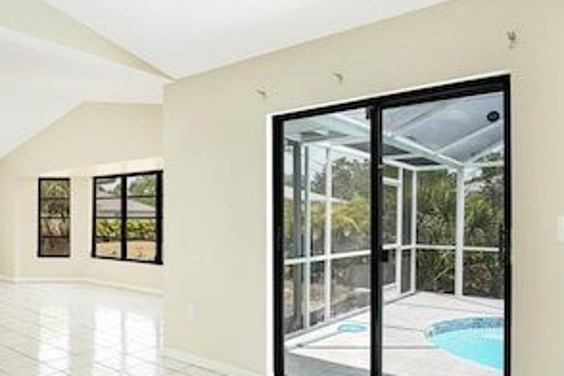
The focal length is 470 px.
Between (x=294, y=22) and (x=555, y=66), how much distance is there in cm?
147

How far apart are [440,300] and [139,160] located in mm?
4532

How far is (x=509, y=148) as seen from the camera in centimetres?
277

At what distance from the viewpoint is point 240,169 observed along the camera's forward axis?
3.73 metres

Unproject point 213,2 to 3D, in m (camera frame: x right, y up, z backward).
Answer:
(-0.47, 1.17, -3.03)

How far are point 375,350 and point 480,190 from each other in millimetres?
1227

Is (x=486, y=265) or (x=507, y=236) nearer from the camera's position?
(x=507, y=236)

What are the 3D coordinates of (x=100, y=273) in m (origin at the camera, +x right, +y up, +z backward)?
(-3.50, -1.63, -8.38)

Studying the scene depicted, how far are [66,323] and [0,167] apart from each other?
16.9ft

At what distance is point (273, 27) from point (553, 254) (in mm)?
2108

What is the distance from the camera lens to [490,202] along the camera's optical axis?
3253mm

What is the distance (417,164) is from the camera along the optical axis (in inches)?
142

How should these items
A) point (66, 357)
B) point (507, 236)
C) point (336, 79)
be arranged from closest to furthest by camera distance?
point (507, 236)
point (336, 79)
point (66, 357)

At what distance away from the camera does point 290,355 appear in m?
4.03

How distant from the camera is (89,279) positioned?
28.0ft

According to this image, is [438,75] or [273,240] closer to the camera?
[438,75]

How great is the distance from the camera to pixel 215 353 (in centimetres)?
379

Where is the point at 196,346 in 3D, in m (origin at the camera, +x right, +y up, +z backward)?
(-0.77, -1.38, -3.92)

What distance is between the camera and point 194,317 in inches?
156

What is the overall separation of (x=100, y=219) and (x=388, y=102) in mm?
6961

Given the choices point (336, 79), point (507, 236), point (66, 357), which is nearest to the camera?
point (507, 236)

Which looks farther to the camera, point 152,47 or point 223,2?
point 152,47

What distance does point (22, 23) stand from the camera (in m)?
2.90
